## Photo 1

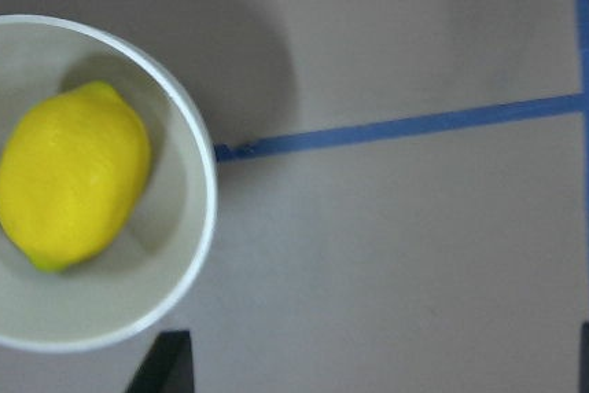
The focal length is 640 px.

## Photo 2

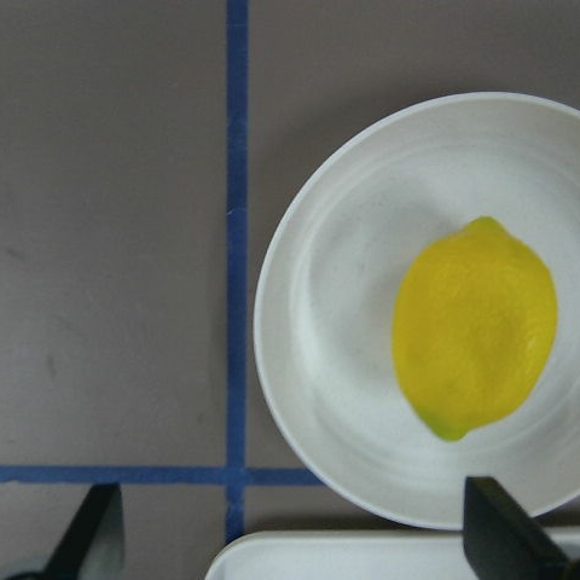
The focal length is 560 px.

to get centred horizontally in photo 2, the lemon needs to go left.
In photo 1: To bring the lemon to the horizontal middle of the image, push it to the right.
